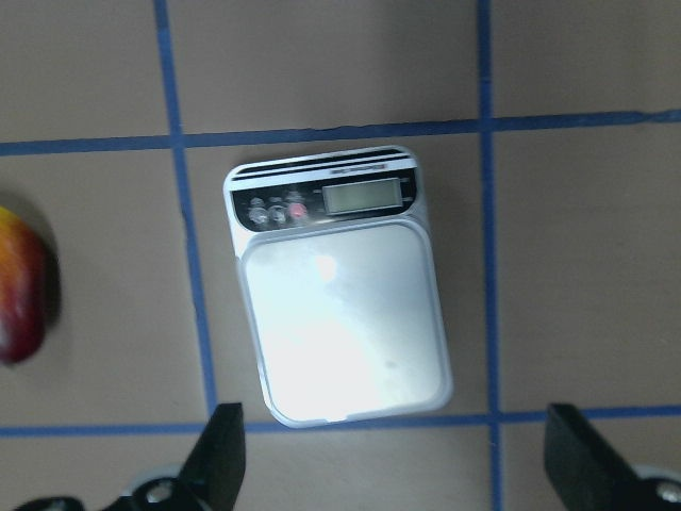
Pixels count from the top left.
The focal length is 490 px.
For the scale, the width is 142 millimeters.
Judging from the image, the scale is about 204 millimeters long.
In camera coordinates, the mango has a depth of 370 millimeters.
